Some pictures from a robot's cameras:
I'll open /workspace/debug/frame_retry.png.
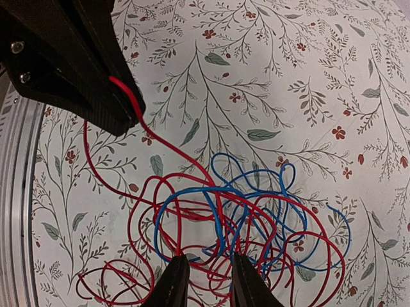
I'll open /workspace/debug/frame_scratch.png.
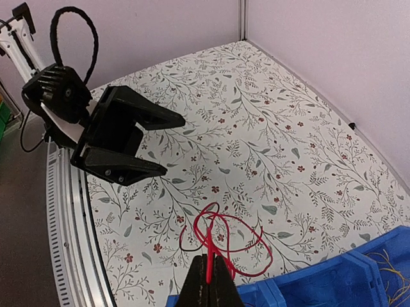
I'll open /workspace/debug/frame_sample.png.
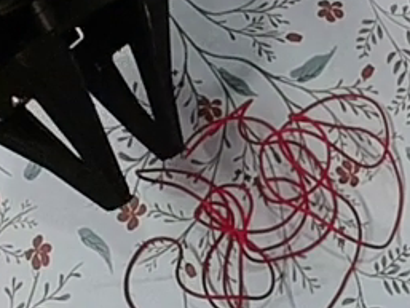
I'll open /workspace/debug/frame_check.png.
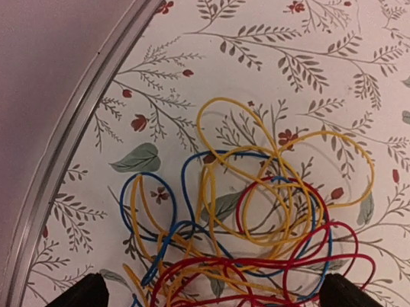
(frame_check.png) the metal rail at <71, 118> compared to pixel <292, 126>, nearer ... Pixel <292, 126>.
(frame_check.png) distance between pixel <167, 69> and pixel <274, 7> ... 100 millimetres.
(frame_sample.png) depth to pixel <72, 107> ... 201 millimetres.
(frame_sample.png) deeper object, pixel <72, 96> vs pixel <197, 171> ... Pixel <197, 171>.
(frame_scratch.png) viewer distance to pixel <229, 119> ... 567 millimetres.
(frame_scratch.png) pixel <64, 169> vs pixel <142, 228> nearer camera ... Pixel <142, 228>.
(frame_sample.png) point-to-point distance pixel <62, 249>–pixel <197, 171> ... 91 millimetres.
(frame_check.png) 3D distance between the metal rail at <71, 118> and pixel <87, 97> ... 21 millimetres.
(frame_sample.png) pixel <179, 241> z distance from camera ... 294 millimetres.
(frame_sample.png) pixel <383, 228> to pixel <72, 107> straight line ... 169 millimetres.
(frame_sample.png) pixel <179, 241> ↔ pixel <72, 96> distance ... 121 millimetres.
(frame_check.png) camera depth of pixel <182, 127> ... 166 millimetres.
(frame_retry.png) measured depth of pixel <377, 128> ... 209 millimetres.
